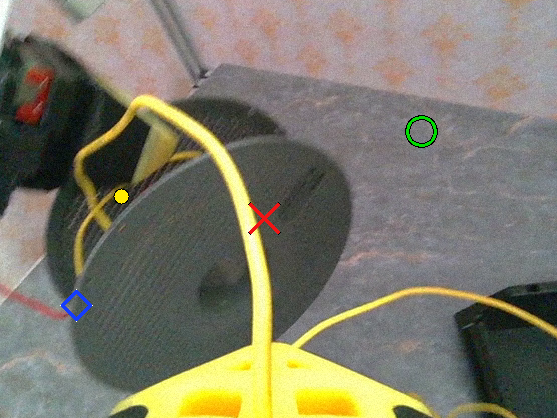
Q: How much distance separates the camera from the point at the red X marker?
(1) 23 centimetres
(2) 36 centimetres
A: 1
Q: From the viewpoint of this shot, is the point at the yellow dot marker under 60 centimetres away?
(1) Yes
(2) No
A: 1
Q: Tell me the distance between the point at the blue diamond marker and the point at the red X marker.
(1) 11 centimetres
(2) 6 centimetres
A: 1
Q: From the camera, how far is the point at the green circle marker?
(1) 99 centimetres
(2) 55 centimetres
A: 2
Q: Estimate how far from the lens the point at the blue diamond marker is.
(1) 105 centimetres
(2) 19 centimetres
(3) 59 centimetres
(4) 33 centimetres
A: 2
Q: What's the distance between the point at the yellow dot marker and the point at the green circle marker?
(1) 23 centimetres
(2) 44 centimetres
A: 2
